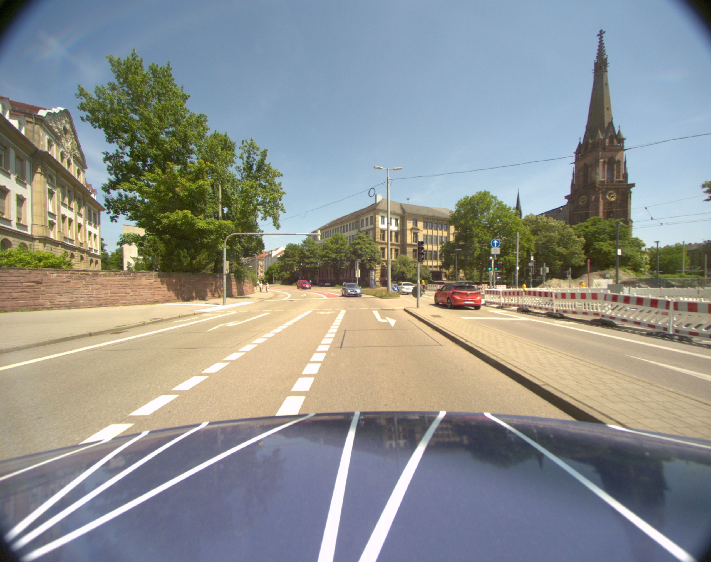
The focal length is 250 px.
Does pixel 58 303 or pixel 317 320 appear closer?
pixel 317 320

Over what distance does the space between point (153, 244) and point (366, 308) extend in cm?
1600

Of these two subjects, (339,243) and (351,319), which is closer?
(351,319)

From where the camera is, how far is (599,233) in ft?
214

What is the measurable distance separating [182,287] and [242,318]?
37.1 feet

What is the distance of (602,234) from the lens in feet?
211

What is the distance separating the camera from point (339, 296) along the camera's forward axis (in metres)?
27.8

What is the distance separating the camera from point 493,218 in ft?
164

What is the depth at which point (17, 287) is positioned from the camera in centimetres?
1282

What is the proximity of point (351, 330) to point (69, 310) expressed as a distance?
663 inches

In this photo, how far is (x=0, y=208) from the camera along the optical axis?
22.5 meters

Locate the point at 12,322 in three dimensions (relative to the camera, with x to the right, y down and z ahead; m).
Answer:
(-13.99, 1.72, 10.47)

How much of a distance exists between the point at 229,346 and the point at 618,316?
56.2 ft

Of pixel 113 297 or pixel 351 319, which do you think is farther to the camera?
pixel 113 297

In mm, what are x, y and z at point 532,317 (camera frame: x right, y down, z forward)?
(8294, 1705, 11737)

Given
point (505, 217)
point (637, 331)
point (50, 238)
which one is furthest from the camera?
point (505, 217)

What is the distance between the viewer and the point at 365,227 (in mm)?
68495

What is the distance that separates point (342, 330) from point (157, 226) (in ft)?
67.8

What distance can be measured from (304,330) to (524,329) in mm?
7509

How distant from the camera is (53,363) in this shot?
579 centimetres

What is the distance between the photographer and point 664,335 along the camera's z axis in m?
6.98

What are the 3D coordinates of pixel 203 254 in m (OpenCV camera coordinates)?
(-11.83, -2.07, 19.95)

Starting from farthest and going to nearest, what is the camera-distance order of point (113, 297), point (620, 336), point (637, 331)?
1. point (113, 297)
2. point (637, 331)
3. point (620, 336)
